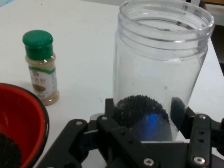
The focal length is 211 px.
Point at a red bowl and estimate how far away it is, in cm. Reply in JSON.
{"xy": [21, 119], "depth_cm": 25.7}
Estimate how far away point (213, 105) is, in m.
0.352
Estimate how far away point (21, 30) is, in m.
0.510
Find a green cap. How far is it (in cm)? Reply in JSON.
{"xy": [38, 45], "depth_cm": 26.0}
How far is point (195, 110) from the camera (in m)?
0.339
